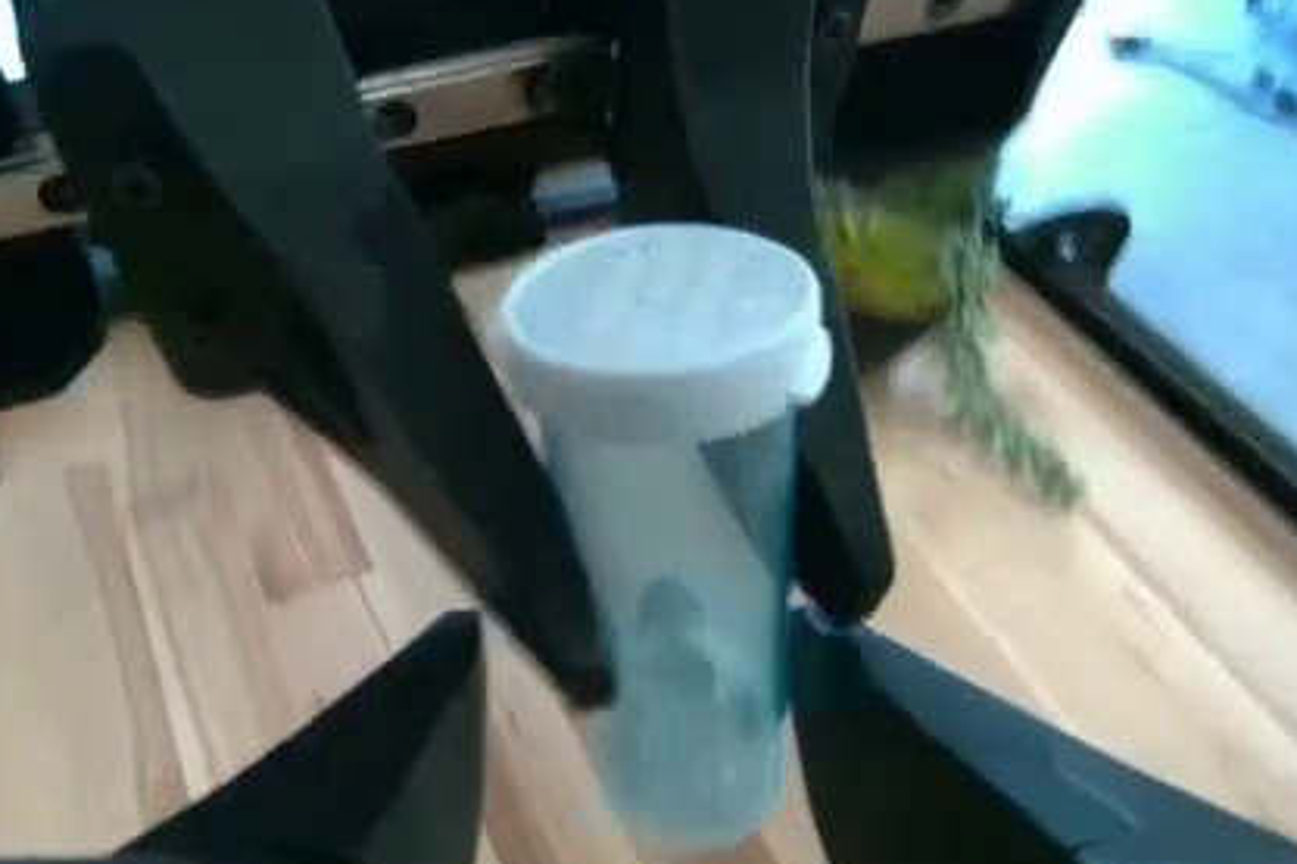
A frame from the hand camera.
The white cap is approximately 2.5 cm in width.
